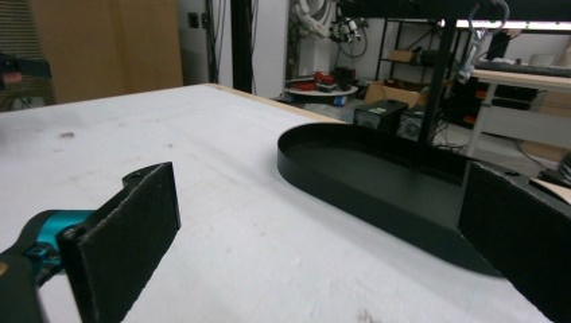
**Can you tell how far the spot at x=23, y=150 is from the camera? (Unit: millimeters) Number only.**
372

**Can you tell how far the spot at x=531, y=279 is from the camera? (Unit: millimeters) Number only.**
63

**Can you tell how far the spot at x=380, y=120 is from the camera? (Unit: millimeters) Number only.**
1597

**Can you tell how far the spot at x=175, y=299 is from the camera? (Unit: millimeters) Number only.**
188

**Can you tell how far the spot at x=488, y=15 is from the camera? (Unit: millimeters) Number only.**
257

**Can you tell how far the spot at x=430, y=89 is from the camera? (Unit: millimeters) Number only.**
319

